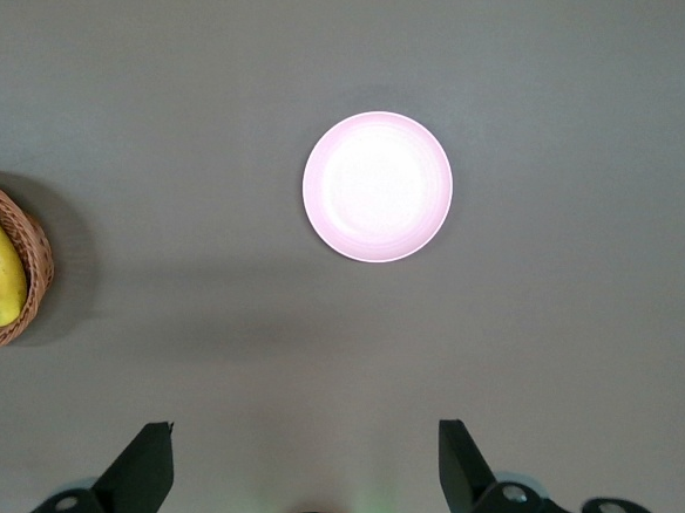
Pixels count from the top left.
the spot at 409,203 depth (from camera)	61.5 cm
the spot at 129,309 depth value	64.8 cm
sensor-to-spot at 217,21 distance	58.9 cm
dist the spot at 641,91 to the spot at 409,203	33.4 cm
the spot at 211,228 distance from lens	63.0 cm
